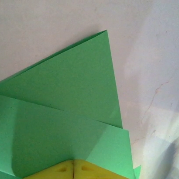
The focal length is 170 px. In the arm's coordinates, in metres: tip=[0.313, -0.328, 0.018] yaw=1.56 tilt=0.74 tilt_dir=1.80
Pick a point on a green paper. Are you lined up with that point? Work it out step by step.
Green paper: pixel (61, 100)
Where the gripper would land if it went straight down: (71, 167)
Error right in the picture ≈ -0.006 m
Error up in the picture ≈ 0.039 m
Picture right, in the arm's axes = (cos(yaw), sin(yaw)) = (cos(1.56), sin(1.56)) = (0.011, 1.000)
Picture up, in the arm's axes = (-sin(yaw), cos(yaw)) = (-1.000, 0.011)
Move = error right × picture right + error up × picture up = -0.006 × (0.011, 1.000) + 0.039 × (-1.000, 0.011) = (-0.039, -0.006) m
Target = tip + move = (0.313, -0.328) + (-0.039, -0.006) = (0.274, -0.334) m
Length of the move = √((-0.039)² + (-0.006)²) = 0.039 m
Lined up (within 0.02 m)? 0.039 ≥ 0.02, so no
